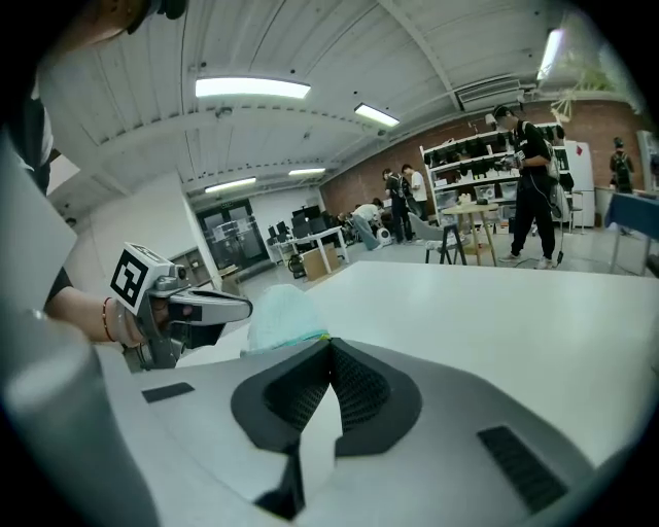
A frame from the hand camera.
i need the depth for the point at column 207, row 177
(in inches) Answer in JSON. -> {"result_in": 109.6}
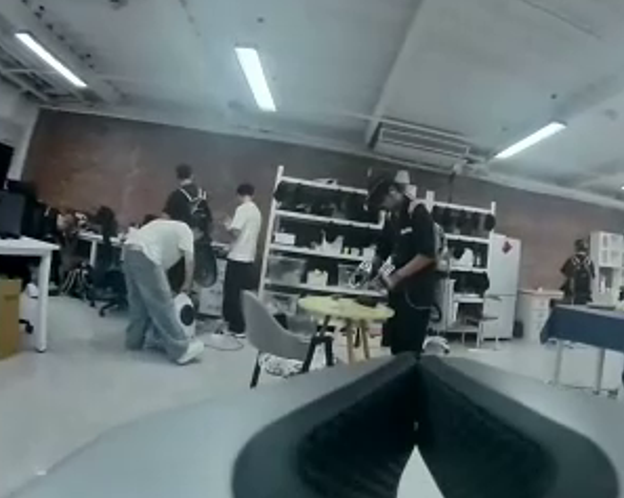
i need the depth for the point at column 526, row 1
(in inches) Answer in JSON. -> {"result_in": 55.5}
